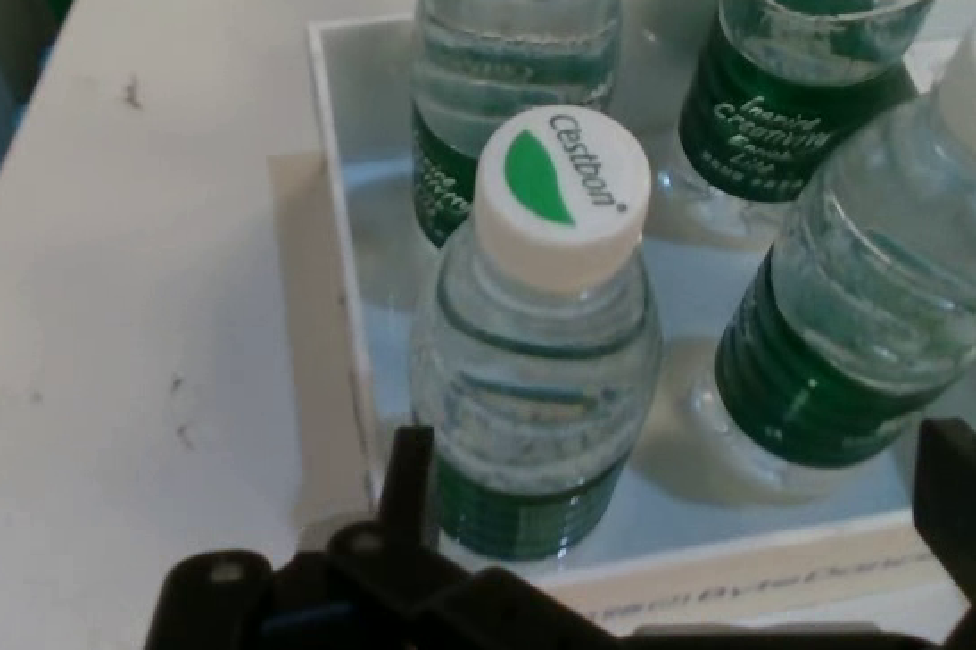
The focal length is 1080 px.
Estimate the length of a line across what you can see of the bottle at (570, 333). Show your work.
Real size ≈ 5.5 cm
Endpoints: (413, 333), (659, 333)
Size in pixels = 659 - 413 = 246 px
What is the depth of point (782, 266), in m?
0.284
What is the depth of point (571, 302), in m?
0.208
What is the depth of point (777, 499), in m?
0.360
